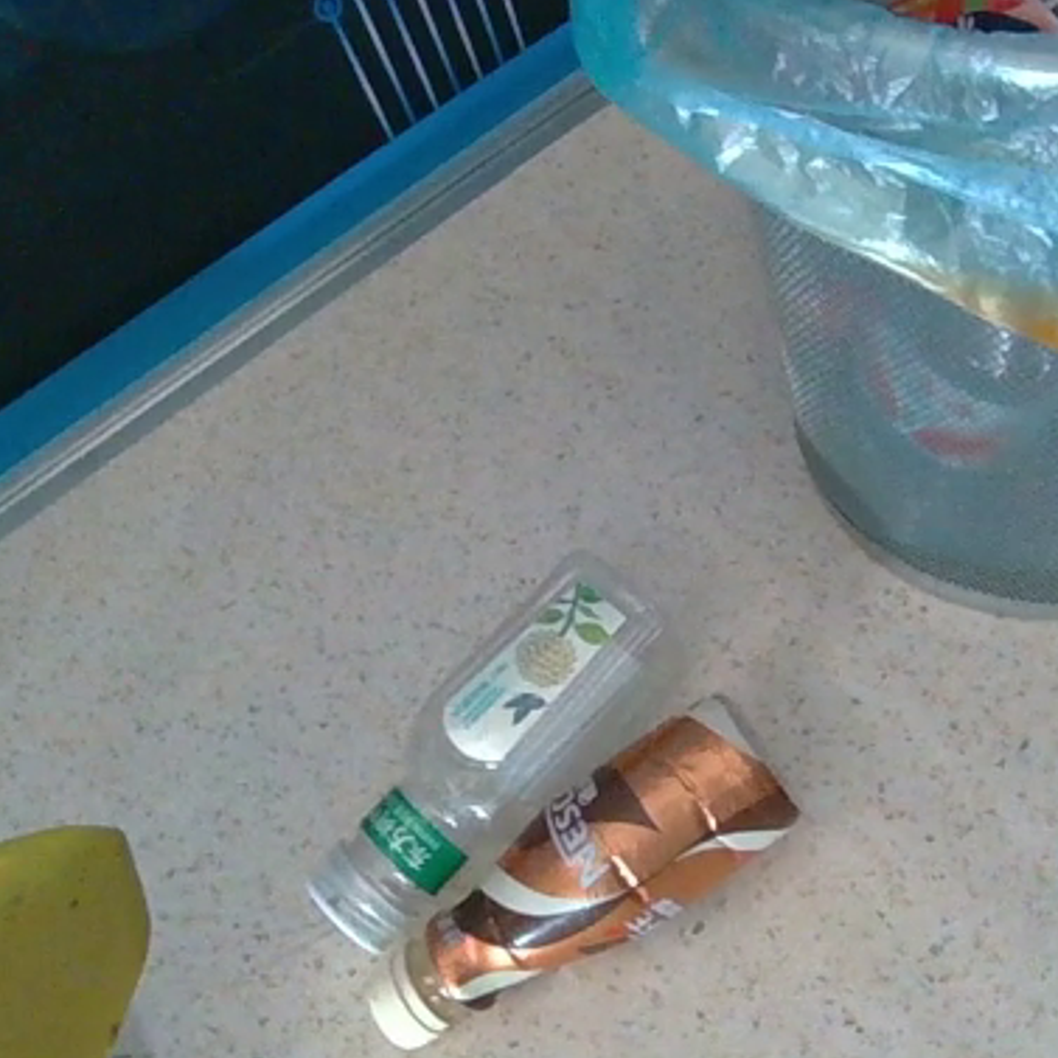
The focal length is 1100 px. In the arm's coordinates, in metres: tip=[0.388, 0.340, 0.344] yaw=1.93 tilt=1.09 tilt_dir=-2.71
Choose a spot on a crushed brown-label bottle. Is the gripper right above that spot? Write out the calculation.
Crushed brown-label bottle: pixel (607, 868)
Spot straight below the gripper: below the image
Offset right in the image: about -0.065 m
Offset up in the image: about 0.080 m
Image right, in the arm's axes = (cos(yaw), sin(yaw)) = (cos(1.93), sin(1.93)) = (-0.352, 0.936)
Image up, in the arm's axes = (-sin(yaw), cos(yaw)) = (-0.936, -0.352)
Move = offset right * image right + offset up * image up = -0.065 * (-0.352, 0.936) + 0.080 * (-0.936, -0.352) = (-0.052, -0.089) m
New position = tip + move = (0.388, 0.340) + (-0.052, -0.089) = (0.336, 0.251) m
Distance to move = sqrt((-0.052)^2 + (-0.089)^2) = 0.103 m
Lined up (within 0.02 m)? 0.103 >= 0.02, so no
